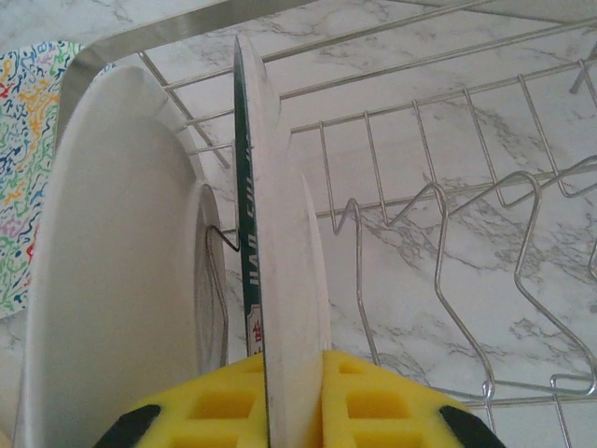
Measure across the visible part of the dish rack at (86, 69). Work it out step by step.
Actual span ≈ 19.4 cm
Edges: (445, 91), (531, 404)
Apparent span = sqrt((531 - 445)^2 + (404 - 91)^2) = 325 px
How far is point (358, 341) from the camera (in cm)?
22.1
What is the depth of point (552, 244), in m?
0.21
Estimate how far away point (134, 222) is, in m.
0.10
